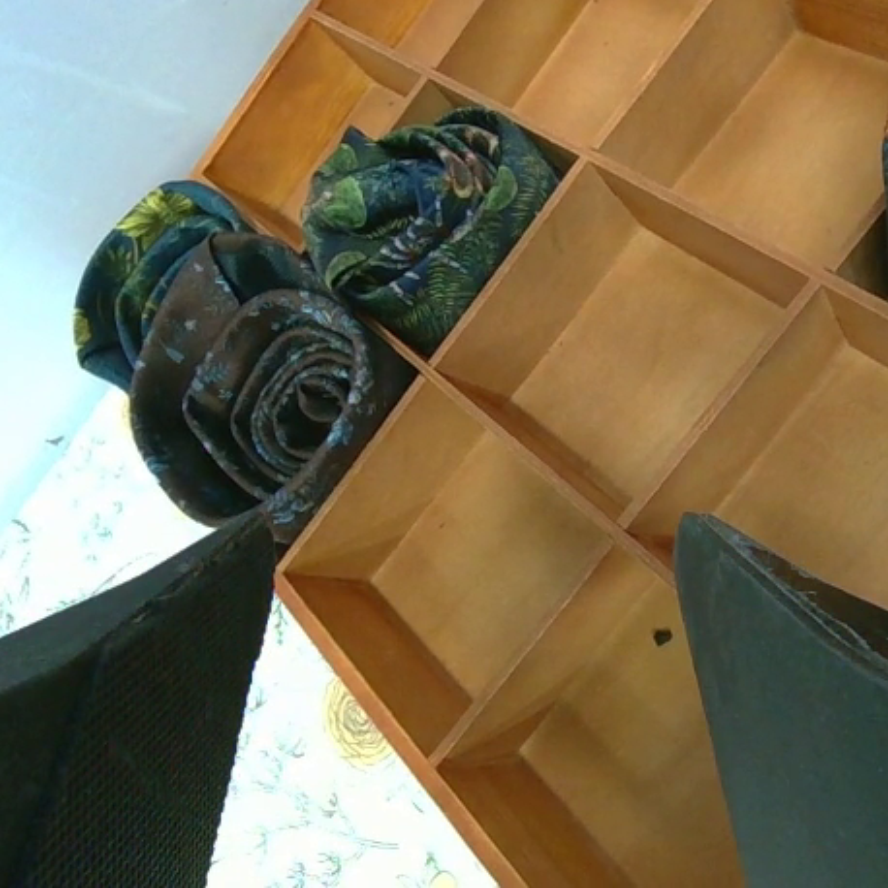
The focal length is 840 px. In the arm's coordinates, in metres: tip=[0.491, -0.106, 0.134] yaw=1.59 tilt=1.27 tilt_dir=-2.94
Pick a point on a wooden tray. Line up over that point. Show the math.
Wooden tray: at (681, 365)
Spot straight below the gripper: (690, 613)
Error right in the image ~ 0.006 m
Error up in the image ~ 0.080 m
Image right, in the arm's axes = (cos(yaw), sin(yaw)) = (cos(1.59), sin(1.59)) = (-0.019, 1.000)
Image up, in the arm's axes = (-sin(yaw), cos(yaw)) = (-1.000, -0.019)
Move = error right * image right + error up * image up = 0.006 * (-0.019, 1.000) + 0.080 * (-1.000, -0.019) = (-0.080, 0.004) m
New position = tip + move = (0.491, -0.106) + (-0.080, 0.004) = (0.411, -0.102) m
Length of the move = sqrt((-0.080)**2 + 0.004**2) = 0.080 m
Lined up before moving (within 0.02 m)? 0.080 >= 0.02, so no
